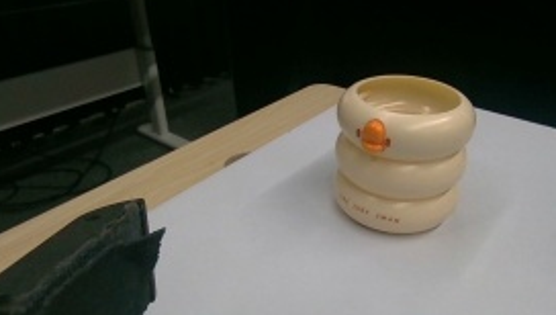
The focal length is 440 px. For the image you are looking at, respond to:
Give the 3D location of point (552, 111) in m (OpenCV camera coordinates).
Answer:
(0.454, -0.077, 0.689)

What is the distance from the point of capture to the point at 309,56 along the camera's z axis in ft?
3.920

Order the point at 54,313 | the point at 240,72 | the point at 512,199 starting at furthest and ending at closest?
the point at 240,72 → the point at 512,199 → the point at 54,313

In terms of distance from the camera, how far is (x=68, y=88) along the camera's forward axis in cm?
164.3

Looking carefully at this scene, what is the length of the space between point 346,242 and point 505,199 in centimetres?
15.6

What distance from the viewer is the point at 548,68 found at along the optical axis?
68.0 centimetres

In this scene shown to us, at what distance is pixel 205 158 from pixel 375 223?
0.742 ft

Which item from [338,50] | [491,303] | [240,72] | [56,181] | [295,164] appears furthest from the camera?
[56,181]

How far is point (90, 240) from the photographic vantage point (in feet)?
0.229

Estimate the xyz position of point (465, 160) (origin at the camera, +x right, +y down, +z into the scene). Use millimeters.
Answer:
(141, 2, 321)

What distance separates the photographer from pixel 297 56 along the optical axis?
4.055 ft

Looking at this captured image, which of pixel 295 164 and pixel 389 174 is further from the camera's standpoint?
pixel 295 164

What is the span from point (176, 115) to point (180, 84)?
10.29 inches

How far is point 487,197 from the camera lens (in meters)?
0.372

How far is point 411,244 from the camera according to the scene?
32.2 centimetres

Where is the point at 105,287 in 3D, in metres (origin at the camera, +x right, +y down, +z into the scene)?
(-0.027, 0.020, 0.071)

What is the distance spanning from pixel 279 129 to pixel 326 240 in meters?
0.236

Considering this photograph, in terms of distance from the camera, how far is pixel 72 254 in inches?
2.59

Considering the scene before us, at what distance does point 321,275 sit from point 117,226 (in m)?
0.239

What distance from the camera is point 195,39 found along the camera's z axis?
7.486 feet

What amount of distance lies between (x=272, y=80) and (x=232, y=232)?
3.537 ft

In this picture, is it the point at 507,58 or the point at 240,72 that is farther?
the point at 240,72

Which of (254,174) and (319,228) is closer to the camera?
(319,228)
